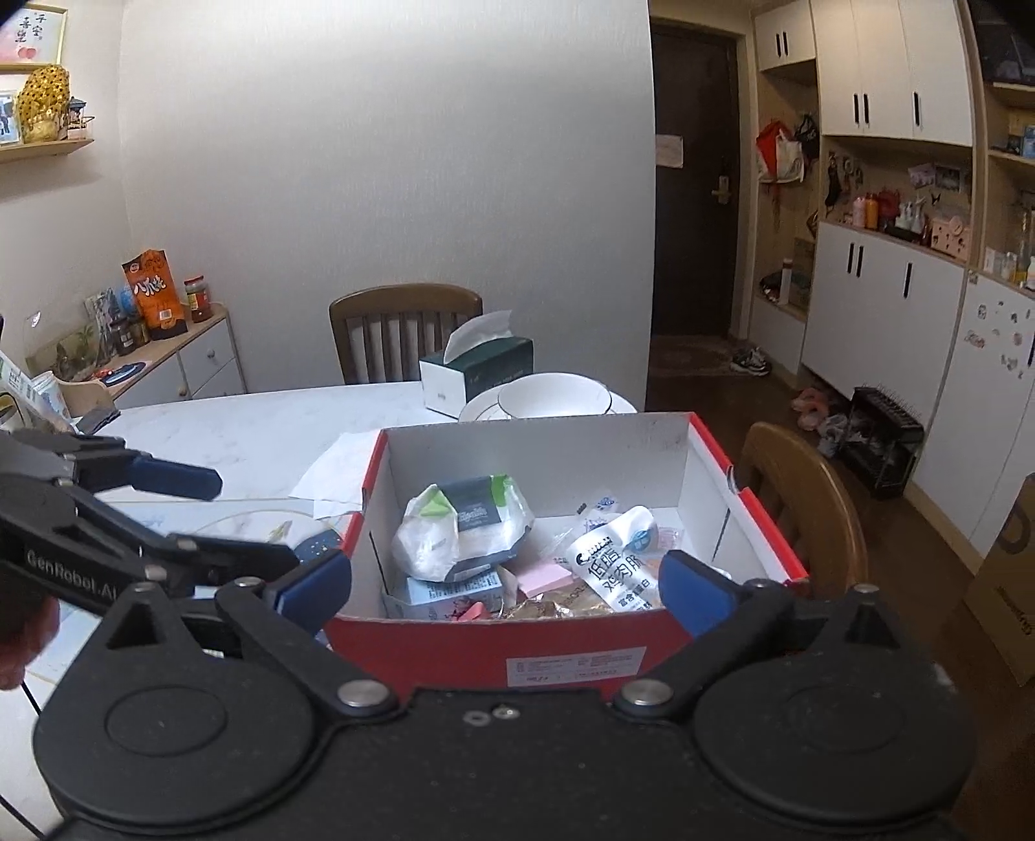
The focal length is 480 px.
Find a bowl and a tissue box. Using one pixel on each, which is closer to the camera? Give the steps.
Bowl: pixel (537, 395), depth ≈ 52.2 cm
Tissue box: pixel (493, 363), depth ≈ 63.7 cm
Compare the depths: 52.2 < 63.7
Closer to the camera: bowl
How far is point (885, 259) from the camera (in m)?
1.46
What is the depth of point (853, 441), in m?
1.75
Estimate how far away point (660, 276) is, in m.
2.79
